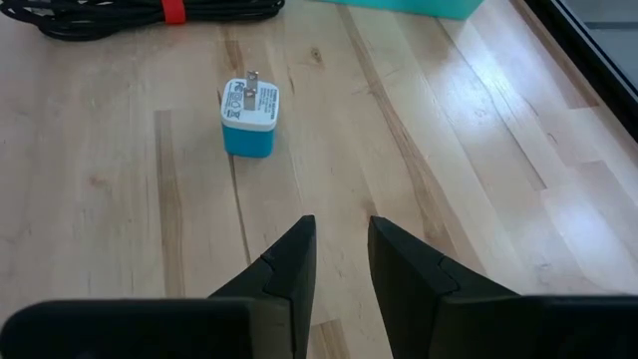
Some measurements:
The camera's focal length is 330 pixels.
Operator: Measure the width of the small white-and-blue plug cube seen at x=249, y=118 from the image. Report lengths in cm. Use a full sentence.
Robot: The true width of the small white-and-blue plug cube seen at x=249, y=118 is 3.1 centimeters.
Operator: Looking at this picture, how long is the small white-and-blue plug cube seen at x=249, y=118? Report lengths in cm. Use a full sentence.
Robot: Measured end to end, the small white-and-blue plug cube seen at x=249, y=118 is approximately 5.3 centimeters.
Operator: camera to the small white-and-blue plug cube seen at x=249, y=118 distance pls
Report lengths in cm. Use a full sentence.
Robot: From the lens, the small white-and-blue plug cube seen at x=249, y=118 is about 18.5 centimeters away.
